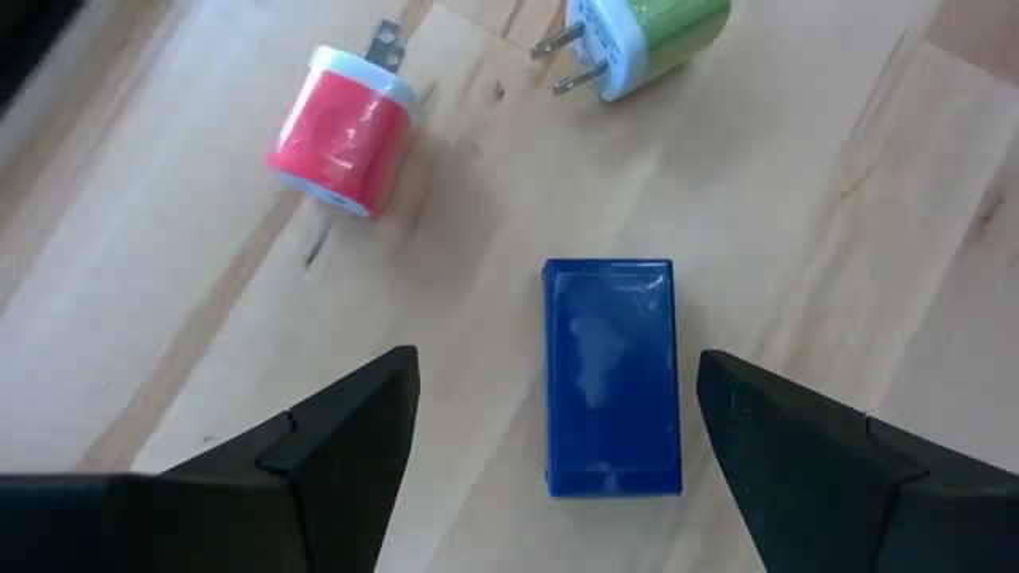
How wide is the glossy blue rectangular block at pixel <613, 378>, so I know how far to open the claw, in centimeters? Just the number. 3.2
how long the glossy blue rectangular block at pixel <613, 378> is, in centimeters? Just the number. 5.8
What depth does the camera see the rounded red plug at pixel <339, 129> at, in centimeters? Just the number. 12.5
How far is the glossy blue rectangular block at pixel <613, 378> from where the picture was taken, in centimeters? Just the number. 12.7
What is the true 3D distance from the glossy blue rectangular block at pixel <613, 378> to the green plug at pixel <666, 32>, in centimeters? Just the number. 9.1
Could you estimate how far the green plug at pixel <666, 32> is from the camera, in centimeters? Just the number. 13.4
